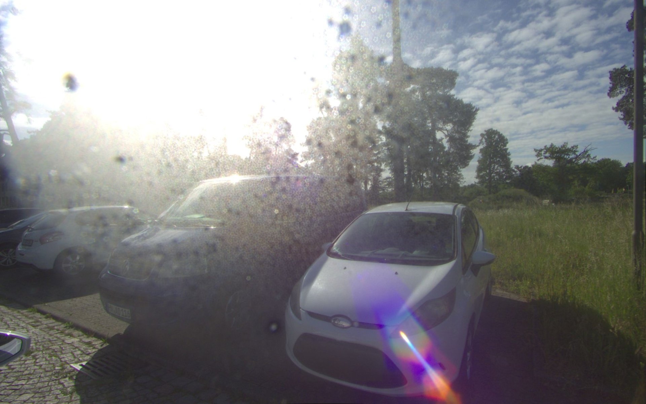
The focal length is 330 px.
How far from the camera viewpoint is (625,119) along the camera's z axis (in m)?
35.1

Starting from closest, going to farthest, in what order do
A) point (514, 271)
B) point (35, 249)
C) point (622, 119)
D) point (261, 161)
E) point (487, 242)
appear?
1. point (487, 242)
2. point (514, 271)
3. point (35, 249)
4. point (622, 119)
5. point (261, 161)

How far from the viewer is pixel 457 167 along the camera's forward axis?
4474 centimetres

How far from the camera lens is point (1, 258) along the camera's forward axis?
8.24 m

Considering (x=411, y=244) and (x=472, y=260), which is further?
(x=411, y=244)

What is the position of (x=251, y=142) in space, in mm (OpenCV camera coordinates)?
(-14213, -12448, 64966)

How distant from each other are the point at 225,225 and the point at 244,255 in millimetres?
413

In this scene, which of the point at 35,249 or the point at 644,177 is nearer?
the point at 644,177

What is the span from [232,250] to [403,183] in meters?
13.2

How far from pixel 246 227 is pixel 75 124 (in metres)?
26.1

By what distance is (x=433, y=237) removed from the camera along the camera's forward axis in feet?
16.8

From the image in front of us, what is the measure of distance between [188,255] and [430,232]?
3.52 meters

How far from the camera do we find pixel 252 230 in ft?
13.0

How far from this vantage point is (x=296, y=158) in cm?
6042

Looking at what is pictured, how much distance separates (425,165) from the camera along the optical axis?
52.3m

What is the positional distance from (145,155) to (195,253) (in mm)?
37810

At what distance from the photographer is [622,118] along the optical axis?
35816 millimetres

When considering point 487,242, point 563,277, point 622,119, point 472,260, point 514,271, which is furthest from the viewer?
point 622,119

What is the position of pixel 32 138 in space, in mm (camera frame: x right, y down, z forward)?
(-18949, -4356, 21500)

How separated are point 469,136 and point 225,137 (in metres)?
31.8

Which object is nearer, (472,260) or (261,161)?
(472,260)

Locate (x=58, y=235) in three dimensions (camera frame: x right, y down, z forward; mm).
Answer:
(-5530, 541, 6898)

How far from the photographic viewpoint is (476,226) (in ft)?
14.2
